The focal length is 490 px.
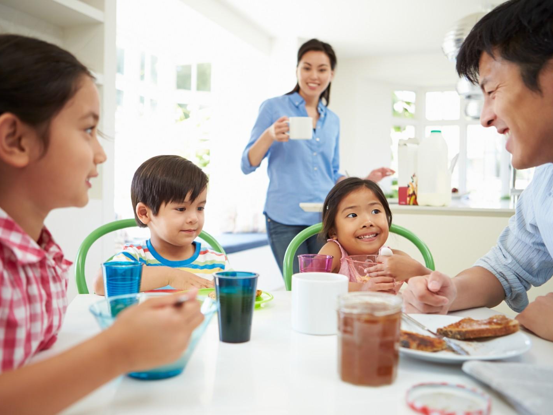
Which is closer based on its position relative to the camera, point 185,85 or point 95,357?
point 95,357

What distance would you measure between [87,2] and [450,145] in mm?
6499

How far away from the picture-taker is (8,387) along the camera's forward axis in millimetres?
485

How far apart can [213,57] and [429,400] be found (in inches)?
220

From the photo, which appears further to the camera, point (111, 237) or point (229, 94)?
point (229, 94)

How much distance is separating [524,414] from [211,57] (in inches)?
221

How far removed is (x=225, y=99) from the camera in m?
5.81

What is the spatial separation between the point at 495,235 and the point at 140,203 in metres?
1.95

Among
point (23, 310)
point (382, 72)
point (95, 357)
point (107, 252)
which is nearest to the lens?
point (95, 357)

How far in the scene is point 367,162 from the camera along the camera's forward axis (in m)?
7.72

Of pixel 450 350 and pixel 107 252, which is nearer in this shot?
pixel 450 350

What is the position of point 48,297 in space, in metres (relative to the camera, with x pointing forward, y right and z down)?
(0.71, -0.33, 0.13)

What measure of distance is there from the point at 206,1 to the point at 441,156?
2.95 metres

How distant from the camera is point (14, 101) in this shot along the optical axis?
0.62 metres

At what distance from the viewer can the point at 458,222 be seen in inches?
107

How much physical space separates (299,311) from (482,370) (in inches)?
13.1

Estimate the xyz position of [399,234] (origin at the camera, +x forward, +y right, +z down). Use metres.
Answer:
(1.73, 0.44, 0.10)

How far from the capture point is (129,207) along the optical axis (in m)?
4.29

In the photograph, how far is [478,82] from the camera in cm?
109

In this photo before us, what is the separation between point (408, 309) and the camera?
39.1 inches

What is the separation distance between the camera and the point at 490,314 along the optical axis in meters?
1.02

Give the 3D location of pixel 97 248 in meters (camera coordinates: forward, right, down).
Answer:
(2.69, -0.98, 0.22)

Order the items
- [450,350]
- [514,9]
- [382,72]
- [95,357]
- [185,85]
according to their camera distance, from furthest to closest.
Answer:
1. [382,72]
2. [185,85]
3. [514,9]
4. [450,350]
5. [95,357]
